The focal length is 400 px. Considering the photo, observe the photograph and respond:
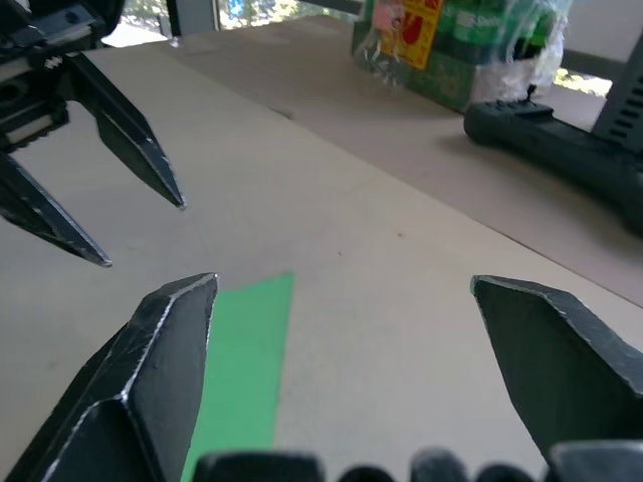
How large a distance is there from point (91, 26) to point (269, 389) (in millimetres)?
189

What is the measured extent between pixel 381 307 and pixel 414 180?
0.154 meters

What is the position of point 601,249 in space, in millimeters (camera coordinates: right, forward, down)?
(207, 291, 8)

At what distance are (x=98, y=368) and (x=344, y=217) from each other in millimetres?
250

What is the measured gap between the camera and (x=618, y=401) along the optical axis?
0.058 metres

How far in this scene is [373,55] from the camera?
53.4 centimetres

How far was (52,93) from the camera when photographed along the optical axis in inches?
6.80

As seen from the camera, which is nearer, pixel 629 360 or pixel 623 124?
pixel 629 360

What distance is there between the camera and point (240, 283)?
0.249m

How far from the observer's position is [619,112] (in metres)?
0.355

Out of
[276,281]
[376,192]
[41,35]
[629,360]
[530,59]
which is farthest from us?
[530,59]

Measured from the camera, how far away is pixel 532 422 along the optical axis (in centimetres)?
7.7

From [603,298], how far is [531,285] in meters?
0.217

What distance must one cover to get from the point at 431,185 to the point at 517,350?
278mm

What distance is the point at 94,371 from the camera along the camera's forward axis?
0.203ft

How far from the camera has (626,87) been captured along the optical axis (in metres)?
0.347

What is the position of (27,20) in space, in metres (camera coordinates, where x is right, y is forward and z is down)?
(-0.118, 0.156, -0.088)

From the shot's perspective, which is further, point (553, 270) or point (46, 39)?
point (553, 270)

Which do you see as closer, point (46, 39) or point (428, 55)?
point (46, 39)

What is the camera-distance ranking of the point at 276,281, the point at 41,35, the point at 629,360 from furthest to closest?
the point at 276,281, the point at 41,35, the point at 629,360

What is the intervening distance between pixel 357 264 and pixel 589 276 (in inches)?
6.24

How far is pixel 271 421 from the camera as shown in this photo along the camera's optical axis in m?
0.185

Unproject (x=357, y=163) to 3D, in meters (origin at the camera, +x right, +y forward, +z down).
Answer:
(0.032, 0.370, -0.071)
